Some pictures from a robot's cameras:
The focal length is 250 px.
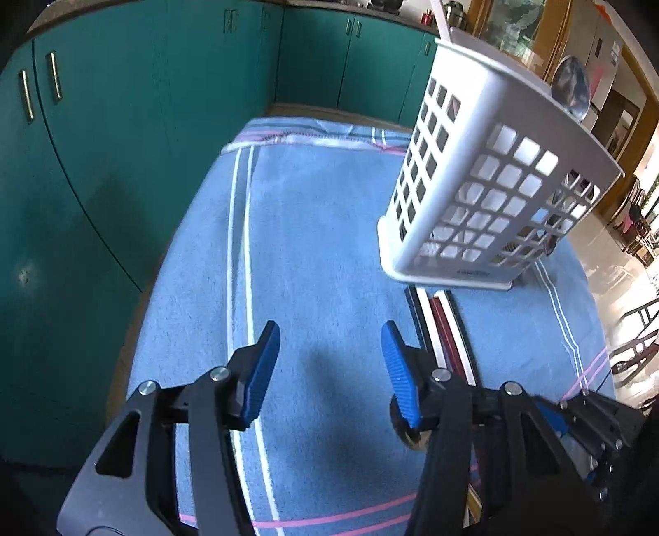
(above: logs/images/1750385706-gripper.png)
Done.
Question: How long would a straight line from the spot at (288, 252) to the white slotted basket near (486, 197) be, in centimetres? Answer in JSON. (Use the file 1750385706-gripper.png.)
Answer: {"answer_cm": 13.2}

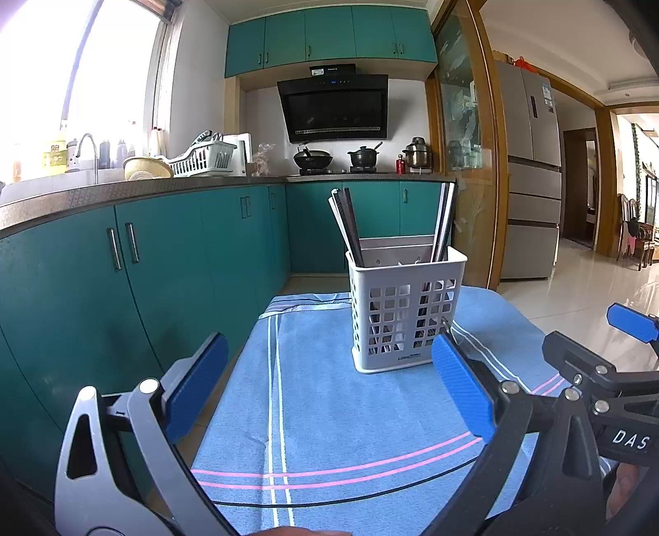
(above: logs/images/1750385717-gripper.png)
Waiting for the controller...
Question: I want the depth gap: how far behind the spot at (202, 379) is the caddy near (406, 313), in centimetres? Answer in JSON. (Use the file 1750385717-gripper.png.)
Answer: {"answer_cm": 20.7}

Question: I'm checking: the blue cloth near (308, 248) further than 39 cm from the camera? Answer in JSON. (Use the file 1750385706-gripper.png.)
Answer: {"answer": false}

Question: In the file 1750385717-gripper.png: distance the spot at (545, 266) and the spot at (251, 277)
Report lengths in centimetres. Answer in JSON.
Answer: {"answer_cm": 227.2}

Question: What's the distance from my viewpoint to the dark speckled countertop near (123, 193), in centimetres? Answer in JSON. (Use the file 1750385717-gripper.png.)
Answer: {"answer_cm": 41.2}

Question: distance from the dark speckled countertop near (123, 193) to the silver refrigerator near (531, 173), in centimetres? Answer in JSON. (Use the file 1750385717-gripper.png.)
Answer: {"answer_cm": 229.4}

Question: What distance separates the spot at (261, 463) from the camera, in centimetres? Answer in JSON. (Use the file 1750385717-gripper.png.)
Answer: {"answer_cm": 18.1}

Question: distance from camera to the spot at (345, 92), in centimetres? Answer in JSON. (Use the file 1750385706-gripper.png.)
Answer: {"answer_cm": 135.6}

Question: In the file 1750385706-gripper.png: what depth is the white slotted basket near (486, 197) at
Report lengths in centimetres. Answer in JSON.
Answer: {"answer_cm": 11.2}

